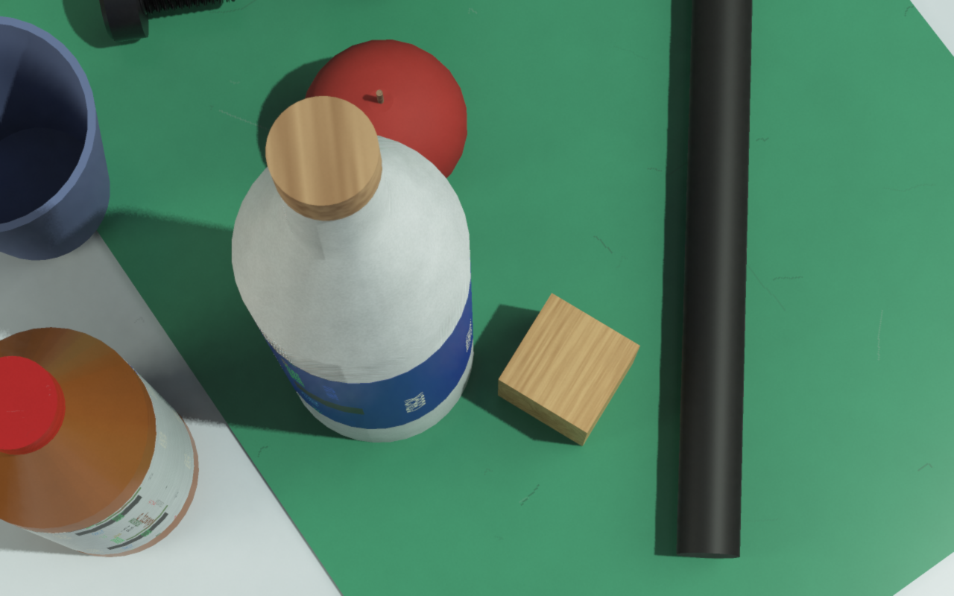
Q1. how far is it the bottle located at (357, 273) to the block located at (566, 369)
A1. 20cm

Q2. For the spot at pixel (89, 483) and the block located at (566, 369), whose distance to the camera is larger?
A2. the block located at (566, 369)

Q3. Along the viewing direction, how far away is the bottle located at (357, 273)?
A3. 61cm

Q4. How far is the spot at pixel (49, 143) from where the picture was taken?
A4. 85cm

